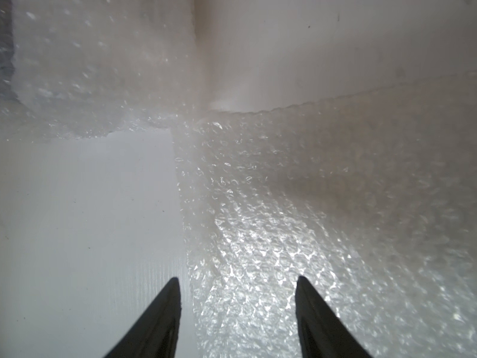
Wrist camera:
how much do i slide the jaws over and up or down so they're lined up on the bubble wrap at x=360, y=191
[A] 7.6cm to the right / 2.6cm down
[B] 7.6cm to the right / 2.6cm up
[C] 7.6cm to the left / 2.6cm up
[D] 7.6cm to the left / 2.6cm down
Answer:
B
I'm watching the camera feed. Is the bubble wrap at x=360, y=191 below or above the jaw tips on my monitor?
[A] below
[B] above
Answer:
B
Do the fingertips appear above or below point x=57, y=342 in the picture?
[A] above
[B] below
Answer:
A
